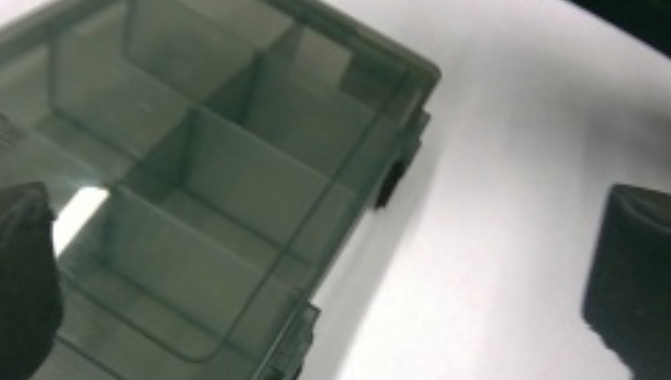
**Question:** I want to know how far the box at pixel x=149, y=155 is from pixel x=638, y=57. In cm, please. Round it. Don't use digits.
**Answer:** Forty-four centimetres.

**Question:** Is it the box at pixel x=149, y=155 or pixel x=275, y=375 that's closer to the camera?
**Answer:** Pixel x=275, y=375.

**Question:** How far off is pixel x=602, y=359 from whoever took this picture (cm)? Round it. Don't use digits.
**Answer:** Twenty-six centimetres.

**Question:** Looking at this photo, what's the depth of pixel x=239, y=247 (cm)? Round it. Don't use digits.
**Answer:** Twenty-three centimetres.

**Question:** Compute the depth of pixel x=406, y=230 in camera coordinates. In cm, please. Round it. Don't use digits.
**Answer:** Twenty-seven centimetres.

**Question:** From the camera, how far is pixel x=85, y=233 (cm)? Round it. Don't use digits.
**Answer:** Seventeen centimetres.

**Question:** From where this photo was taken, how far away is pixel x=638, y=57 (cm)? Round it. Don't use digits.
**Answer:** Fifty-one centimetres.

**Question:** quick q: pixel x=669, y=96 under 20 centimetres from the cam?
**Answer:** No.

